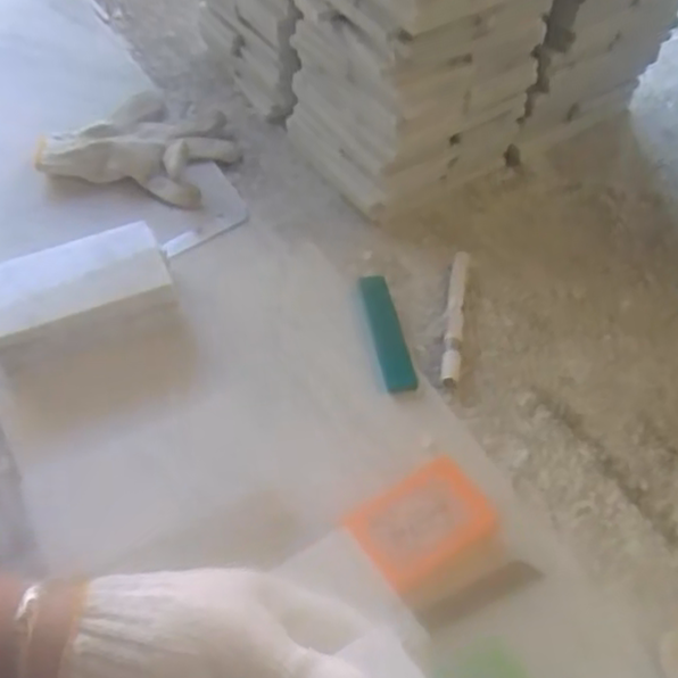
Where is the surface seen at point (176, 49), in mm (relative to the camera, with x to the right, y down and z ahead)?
(-189, -335, 923)

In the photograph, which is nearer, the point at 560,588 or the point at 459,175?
the point at 560,588

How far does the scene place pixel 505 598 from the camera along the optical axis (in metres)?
0.521

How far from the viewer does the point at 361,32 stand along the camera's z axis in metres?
0.650

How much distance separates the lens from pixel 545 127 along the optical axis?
0.801 m

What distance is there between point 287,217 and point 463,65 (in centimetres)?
20.5

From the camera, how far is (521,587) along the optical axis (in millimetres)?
530

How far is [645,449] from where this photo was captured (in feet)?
2.002

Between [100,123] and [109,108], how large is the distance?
3.4 centimetres

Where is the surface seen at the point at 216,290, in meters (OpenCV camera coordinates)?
(-0.108, -0.042, 0.695)

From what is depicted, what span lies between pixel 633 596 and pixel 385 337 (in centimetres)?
25.5

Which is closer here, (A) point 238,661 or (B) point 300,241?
(A) point 238,661

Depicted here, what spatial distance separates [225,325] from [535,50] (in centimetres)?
35.8

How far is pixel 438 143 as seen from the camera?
0.712m

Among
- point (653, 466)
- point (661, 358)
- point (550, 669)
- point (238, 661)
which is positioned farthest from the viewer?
point (661, 358)

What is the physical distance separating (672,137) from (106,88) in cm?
58.6

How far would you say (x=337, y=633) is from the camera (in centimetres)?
33.7

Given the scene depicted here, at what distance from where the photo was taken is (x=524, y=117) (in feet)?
2.529

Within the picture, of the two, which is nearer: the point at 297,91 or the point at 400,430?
the point at 400,430

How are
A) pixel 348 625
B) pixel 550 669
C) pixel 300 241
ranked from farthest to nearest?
pixel 300 241, pixel 550 669, pixel 348 625

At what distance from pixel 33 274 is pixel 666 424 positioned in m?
0.501

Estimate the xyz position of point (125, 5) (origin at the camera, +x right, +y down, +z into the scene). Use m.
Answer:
(-0.262, -0.408, 0.972)

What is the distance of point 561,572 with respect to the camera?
547 mm
